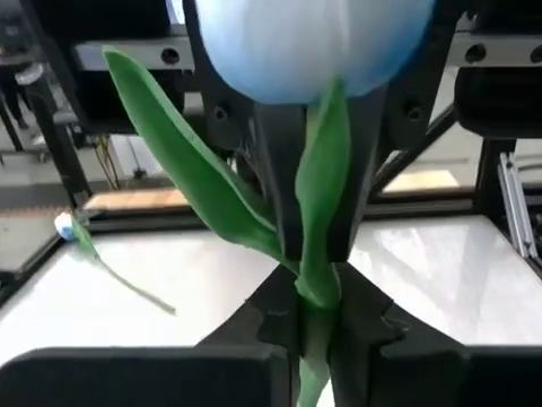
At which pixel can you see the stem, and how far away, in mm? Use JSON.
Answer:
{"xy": [308, 287], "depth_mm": 79}

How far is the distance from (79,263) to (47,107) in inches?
76.81

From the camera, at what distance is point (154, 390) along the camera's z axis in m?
0.036

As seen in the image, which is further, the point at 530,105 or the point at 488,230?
the point at 488,230

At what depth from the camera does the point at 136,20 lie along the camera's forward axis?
0.120 meters

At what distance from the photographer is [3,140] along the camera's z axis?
446.8 centimetres

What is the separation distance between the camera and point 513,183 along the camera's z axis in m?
0.528

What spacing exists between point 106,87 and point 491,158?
0.572 m

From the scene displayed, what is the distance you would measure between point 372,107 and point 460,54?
6.3 cm

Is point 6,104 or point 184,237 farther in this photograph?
point 6,104

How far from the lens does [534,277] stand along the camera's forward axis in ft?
1.497

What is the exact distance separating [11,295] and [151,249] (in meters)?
0.205

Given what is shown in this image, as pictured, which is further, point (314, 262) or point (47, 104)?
point (47, 104)

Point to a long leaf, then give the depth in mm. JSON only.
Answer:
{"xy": [182, 147], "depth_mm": 77}

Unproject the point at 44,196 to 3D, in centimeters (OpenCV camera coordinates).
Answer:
(-185.0, -5.9, 298.9)

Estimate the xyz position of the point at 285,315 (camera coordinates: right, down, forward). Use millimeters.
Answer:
(3, 21, 68)

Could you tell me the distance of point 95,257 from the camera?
0.597 meters

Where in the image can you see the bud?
(313,41)

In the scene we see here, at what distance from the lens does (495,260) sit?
491mm

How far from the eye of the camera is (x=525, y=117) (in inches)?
4.96
